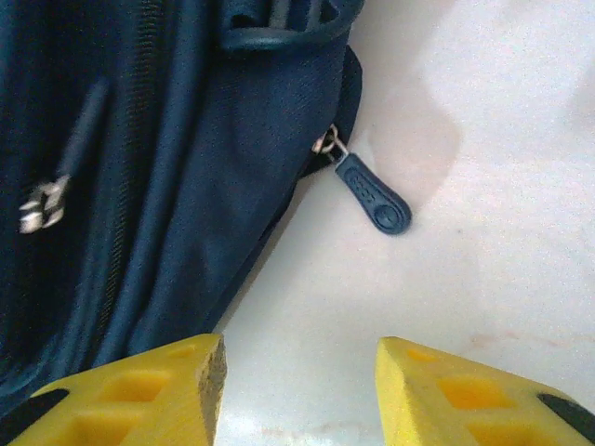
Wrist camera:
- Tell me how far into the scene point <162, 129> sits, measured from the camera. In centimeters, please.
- 10.3 cm
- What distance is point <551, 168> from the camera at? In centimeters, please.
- 11.2 cm
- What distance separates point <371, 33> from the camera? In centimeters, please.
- 13.4 cm
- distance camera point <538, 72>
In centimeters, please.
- 11.6 cm
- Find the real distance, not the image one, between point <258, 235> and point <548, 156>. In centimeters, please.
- 9.5 cm
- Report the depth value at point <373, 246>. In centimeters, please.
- 12.8 cm
